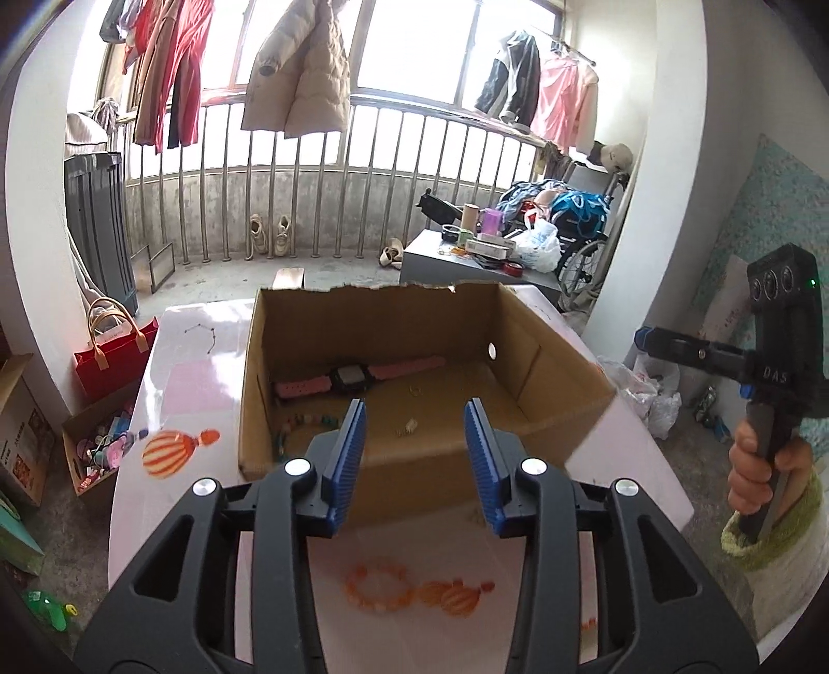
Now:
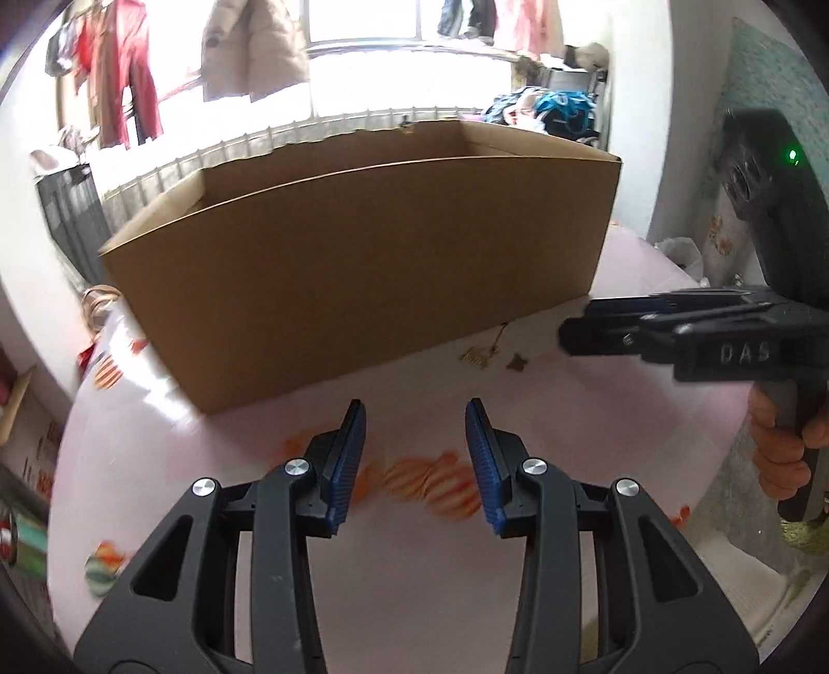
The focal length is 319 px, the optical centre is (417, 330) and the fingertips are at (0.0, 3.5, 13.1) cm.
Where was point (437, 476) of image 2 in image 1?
[450, 592]
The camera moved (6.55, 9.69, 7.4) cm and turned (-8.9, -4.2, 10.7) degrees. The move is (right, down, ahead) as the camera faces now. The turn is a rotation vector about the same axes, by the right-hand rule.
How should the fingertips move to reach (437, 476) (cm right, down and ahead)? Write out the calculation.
Match in image 1: (450, 592)
Lens distortion: too large to triangulate
Depth ≈ 13.4 cm
Right of the camera ≈ 0.9 cm
Down from the camera ≈ 6.6 cm
Offset = (right, down, depth) - fingertips = (0.9, 6.6, 13.4) - (0.0, 3.5, 13.1) = (0.9, 3.1, 0.3) cm
Would closing now pinch that exact spot? no
